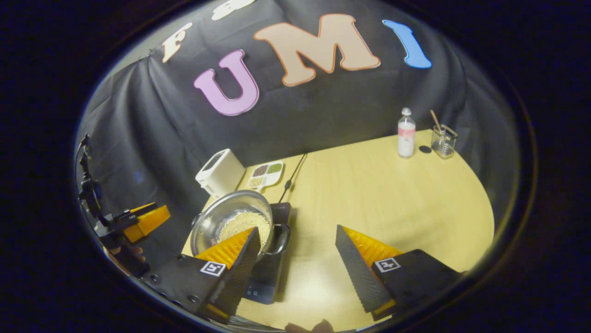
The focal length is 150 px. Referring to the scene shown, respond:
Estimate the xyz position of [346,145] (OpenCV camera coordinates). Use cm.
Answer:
(22.1, -11.9, 61.1)

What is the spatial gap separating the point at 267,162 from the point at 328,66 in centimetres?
54.4

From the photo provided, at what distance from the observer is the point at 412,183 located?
1.106 feet

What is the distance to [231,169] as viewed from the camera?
0.616m

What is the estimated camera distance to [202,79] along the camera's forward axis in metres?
0.392

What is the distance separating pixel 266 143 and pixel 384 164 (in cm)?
48.5

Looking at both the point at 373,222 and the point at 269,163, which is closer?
the point at 373,222

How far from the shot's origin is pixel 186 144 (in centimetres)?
62.0

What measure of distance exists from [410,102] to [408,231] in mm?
531

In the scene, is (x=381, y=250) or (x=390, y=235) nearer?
(x=381, y=250)

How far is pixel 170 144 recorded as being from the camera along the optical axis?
1.718ft

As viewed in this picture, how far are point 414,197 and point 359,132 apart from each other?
370 millimetres

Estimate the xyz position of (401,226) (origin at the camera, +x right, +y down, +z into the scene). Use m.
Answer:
(0.247, 0.151, 0.261)

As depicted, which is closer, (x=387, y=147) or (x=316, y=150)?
(x=387, y=147)

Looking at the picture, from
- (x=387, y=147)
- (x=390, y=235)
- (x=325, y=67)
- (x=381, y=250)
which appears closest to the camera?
(x=381, y=250)

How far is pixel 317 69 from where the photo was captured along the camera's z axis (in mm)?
389

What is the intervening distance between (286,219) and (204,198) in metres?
0.624

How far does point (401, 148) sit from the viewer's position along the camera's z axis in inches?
16.28

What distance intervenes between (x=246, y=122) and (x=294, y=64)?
0.320 meters

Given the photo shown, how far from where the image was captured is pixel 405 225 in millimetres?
259

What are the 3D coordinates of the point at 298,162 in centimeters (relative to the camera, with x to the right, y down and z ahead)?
(1.0, -3.9, 63.8)

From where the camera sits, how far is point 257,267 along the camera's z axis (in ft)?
0.806

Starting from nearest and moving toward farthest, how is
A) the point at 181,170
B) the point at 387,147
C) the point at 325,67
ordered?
the point at 325,67, the point at 387,147, the point at 181,170
